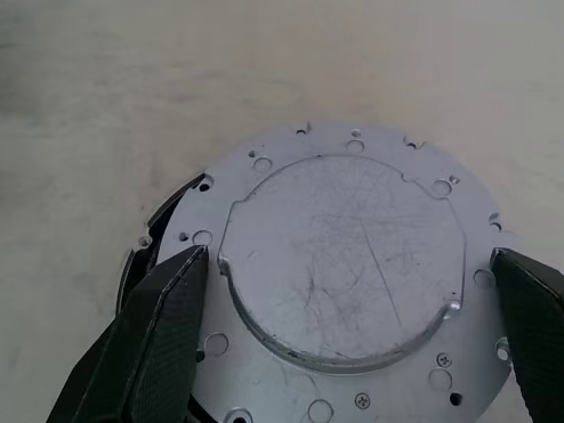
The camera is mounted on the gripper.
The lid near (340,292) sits 3.8 inches from the camera.
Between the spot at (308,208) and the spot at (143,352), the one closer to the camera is the spot at (143,352).
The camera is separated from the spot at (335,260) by 3.9 inches.
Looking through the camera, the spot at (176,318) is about 3.2 inches away.
